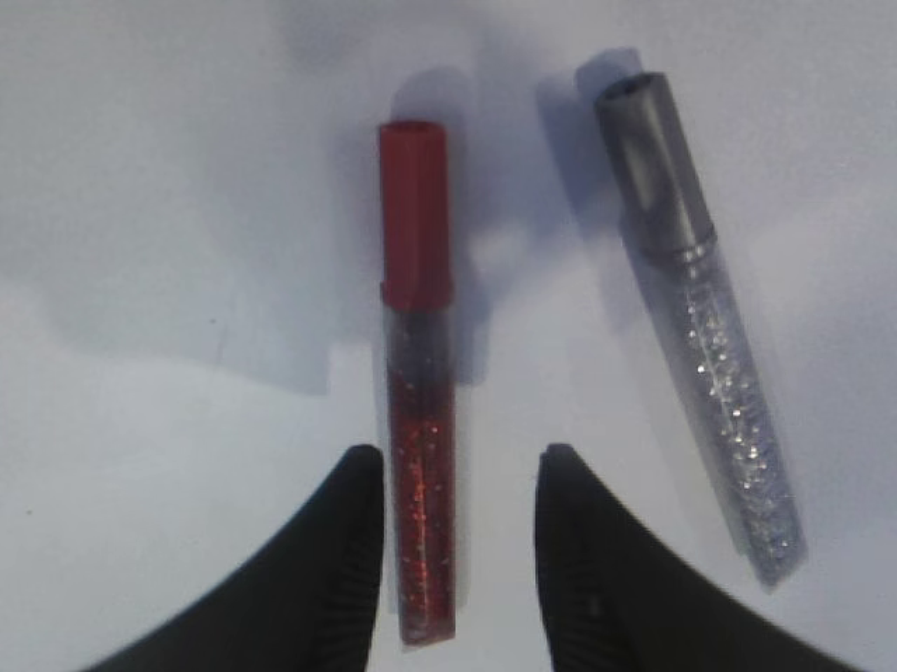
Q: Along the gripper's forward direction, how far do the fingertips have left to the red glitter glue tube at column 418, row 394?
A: 2.1 centimeters.
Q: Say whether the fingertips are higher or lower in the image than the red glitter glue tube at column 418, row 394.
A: Lower.
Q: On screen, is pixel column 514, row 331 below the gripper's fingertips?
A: No.
